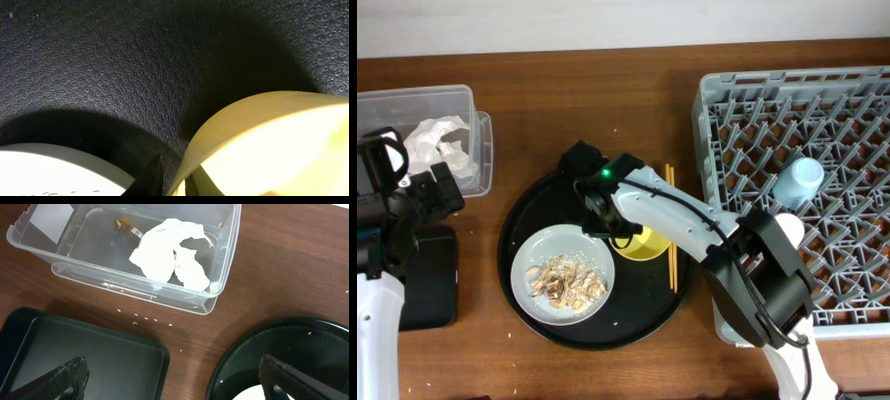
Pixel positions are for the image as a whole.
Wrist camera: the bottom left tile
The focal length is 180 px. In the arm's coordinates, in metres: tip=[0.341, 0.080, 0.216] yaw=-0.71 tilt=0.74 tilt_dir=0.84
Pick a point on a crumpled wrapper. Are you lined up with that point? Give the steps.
Crumpled wrapper: pixel (169, 253)
Where the gripper would land if it went straight down: (171, 357)
Gap right in the image: about -0.007 m
Gap up in the image: about 0.181 m
Image right, in the arm's axes = (cos(yaw), sin(yaw)) = (cos(-0.71), sin(-0.71)) = (0.758, -0.652)
Image up, in the arm's axes = (-sin(yaw), cos(yaw)) = (0.652, 0.758)
Move = gap right * image right + gap up * image up = -0.007 * (0.758, -0.652) + 0.181 * (0.652, 0.758) = (0.113, 0.142) m
Target = tip + move = (0.341, 0.080) + (0.113, 0.142) = (0.454, 0.222) m
Distance to move = sqrt(0.113^2 + 0.142^2) = 0.181 m
Lined up (within 0.02 m)? 0.181 >= 0.02, so no
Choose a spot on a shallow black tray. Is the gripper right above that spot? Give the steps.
Shallow black tray: pixel (117, 362)
Where the gripper would land if it went straight down: (171, 357)
Gap right in the image: about -0.096 m
Gap up in the image: about -0.008 m
Image right, in the arm's axes = (cos(yaw), sin(yaw)) = (cos(-0.71), sin(-0.71)) = (0.758, -0.652)
Image up, in the arm's axes = (-sin(yaw), cos(yaw)) = (0.652, 0.758)
Move = gap right * image right + gap up * image up = -0.096 * (0.758, -0.652) + (-0.008) * (0.652, 0.758) = (-0.078, 0.057) m
Target = tip + move = (0.341, 0.080) + (-0.078, 0.057) = (0.263, 0.137) m
Distance to move = sqrt((-0.078)^2 + 0.057^2) = 0.097 m
Lined up (within 0.02 m)? 0.097 >= 0.02, so no
